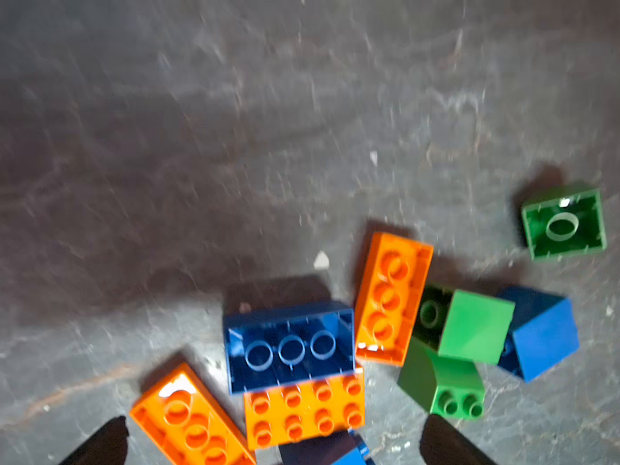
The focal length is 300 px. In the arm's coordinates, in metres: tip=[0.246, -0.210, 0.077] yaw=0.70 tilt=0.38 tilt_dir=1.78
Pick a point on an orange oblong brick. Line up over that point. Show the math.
Orange oblong brick: pixel (302, 411)
Going straight down, the gripper lands at: (252, 363)
Error right in the image ≈ 0.026 m
Error up in the image ≈ -0.027 m
Image right, in the arm's axes = (cos(yaw), sin(yaw)) = (cos(0.70), sin(0.70)) = (0.765, 0.644)
Image up, in the arm's axes = (-sin(yaw), cos(yaw)) = (-0.644, 0.765)
Move = error right * image right + error up * image up = 0.026 * (0.765, 0.644) + (-0.027) * (-0.644, 0.765) = (0.037, -0.004) m
Target = tip + move = (0.246, -0.210) + (0.037, -0.004) = (0.283, -0.214) m
Distance to move = sqrt(0.037^2 + (-0.004)^2) = 0.037 m
Lined up before the move (within 0.02 m)? 0.037 >= 0.02, so no
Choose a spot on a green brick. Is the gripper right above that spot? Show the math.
Green brick: pixel (562, 216)
Going straight down, the gripper lands at: (252, 363)
Error right in the image ≈ 0.176 m
Error up in the image ≈ 0.065 m
Image right, in the arm's axes = (cos(yaw), sin(yaw)) = (cos(0.70), sin(0.70)) = (0.765, 0.644)
Image up, in the arm's axes = (-sin(yaw), cos(yaw)) = (-0.644, 0.765)
Move = error right * image right + error up * image up = 0.176 * (0.765, 0.644) + 0.065 * (-0.644, 0.765) = (0.093, 0.163) m
Target = tip + move = (0.246, -0.210) + (0.093, 0.163) = (0.339, -0.047) m
Distance to move = sqrt(0.093^2 + 0.163^2) = 0.188 m
Lined up (within 0.02 m)? 0.188 >= 0.02, so no
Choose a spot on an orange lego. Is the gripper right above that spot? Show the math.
Orange lego: pixel (181, 417)
Going straight down, the gripper lands at: (252, 363)
Error right in the image ≈ -0.034 m
Error up in the image ≈ -0.028 m
Image right, in the arm's axes = (cos(yaw), sin(yaw)) = (cos(0.70), sin(0.70)) = (0.765, 0.644)
Image up, in the arm's axes = (-sin(yaw), cos(yaw)) = (-0.644, 0.765)
Move = error right * image right + error up * image up = -0.034 * (0.765, 0.644) + (-0.028) * (-0.644, 0.765) = (-0.008, -0.043) m
Target = tip + move = (0.246, -0.210) + (-0.008, -0.043) = (0.238, -0.253) m
Distance to move = sqrt((-0.008)^2 + (-0.043)^2) = 0.044 m
Lined up (within 0.02 m)? 0.044 >= 0.02, so no
